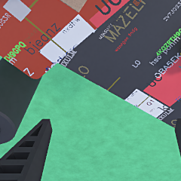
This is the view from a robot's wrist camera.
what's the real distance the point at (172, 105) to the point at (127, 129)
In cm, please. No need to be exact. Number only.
101
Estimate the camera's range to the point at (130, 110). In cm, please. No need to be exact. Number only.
121
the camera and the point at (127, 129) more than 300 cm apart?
no
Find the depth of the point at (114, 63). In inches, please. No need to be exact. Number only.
11
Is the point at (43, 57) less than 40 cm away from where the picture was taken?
yes
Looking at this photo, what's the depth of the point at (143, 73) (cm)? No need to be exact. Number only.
29
